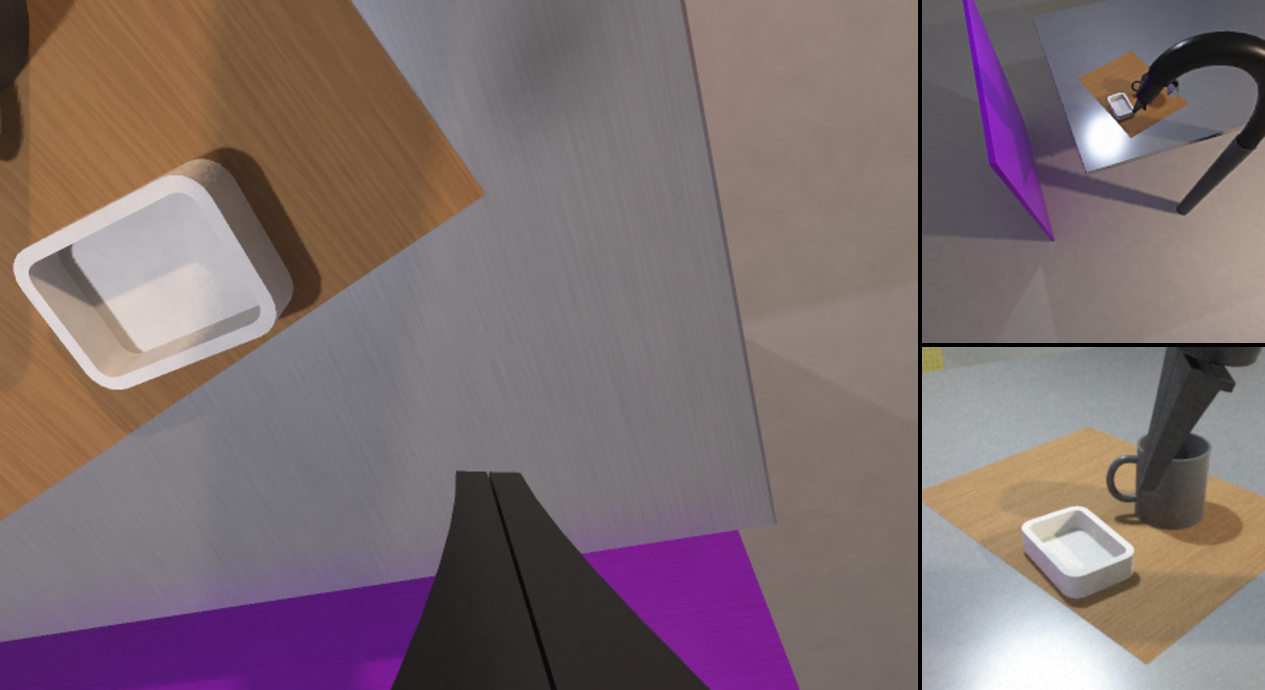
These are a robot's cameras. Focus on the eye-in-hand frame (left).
The tray @ (158, 276) is at a depth of 333 millimeters.
Between the surface at (884, 23) and the surface at (35, 67), the more distant from the lens is the surface at (884, 23).
The distance between the lens and the surface at (257, 68) is 283 millimeters.
The depth of the surface at (160, 49) is 281 millimeters.
Measured from the camera, the surface at (162, 264) is 329 millimeters away.
Along the camera's viewing axis, the surface at (603, 304) is 326 millimeters out.
